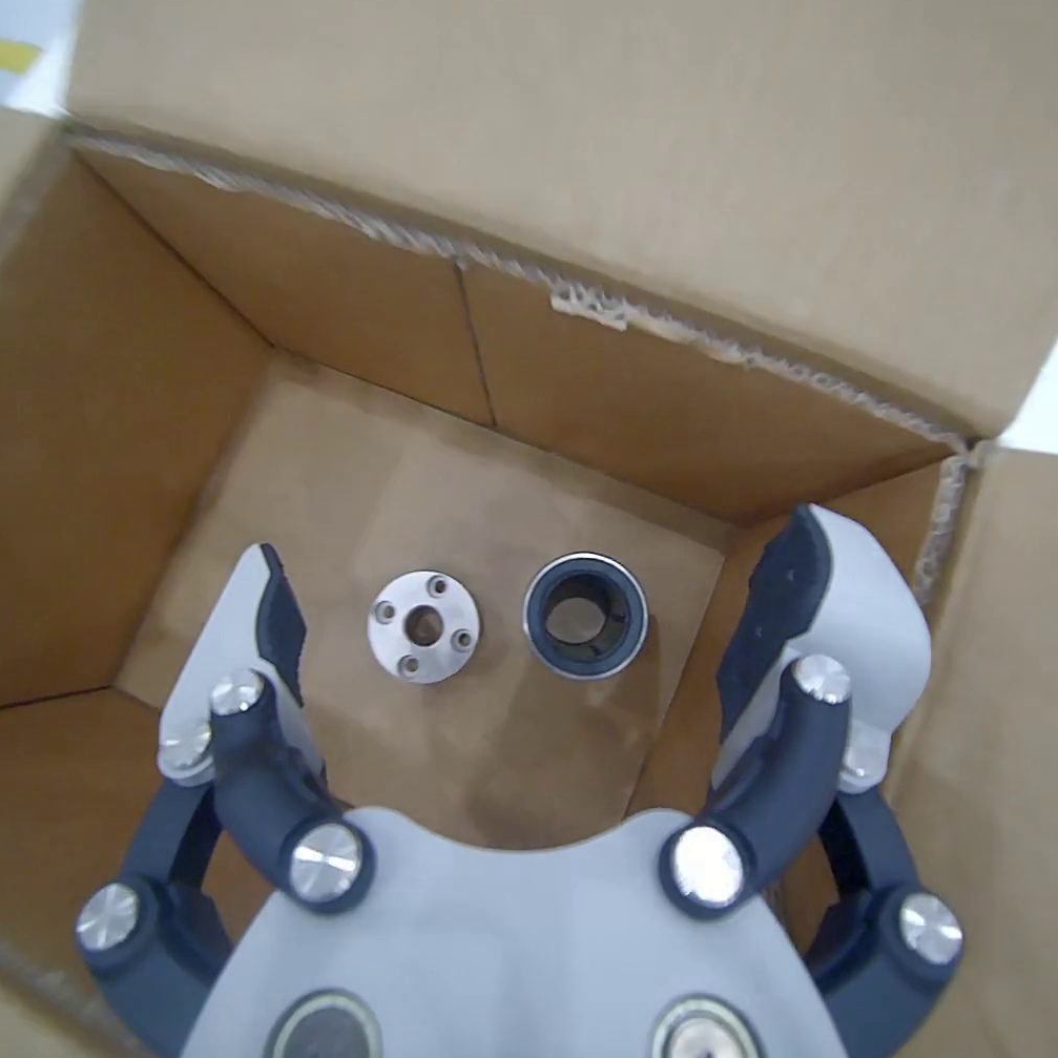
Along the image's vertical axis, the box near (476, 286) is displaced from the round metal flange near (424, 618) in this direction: up.
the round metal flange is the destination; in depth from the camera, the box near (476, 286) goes farther
